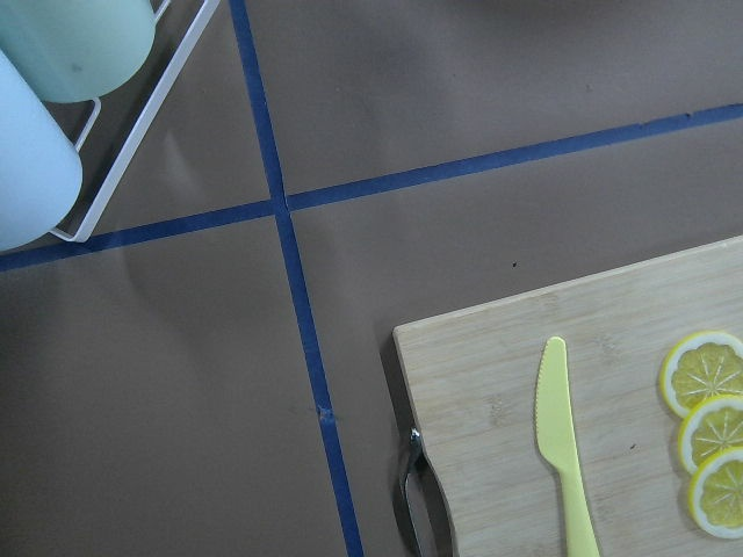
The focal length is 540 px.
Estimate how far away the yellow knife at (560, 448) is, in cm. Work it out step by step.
Actual size ≈ 2.1 cm
Edges: (540, 452), (574, 446)
Size in pixels = √((574 − 540)² + (452 − 446)²) = 35 px
Depth = focal length × actual size / size in pixels = 540 × 2.1 / 35 = 32.4 cm
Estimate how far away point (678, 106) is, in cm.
34.5
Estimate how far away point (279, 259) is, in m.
0.34
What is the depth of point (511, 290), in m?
0.34
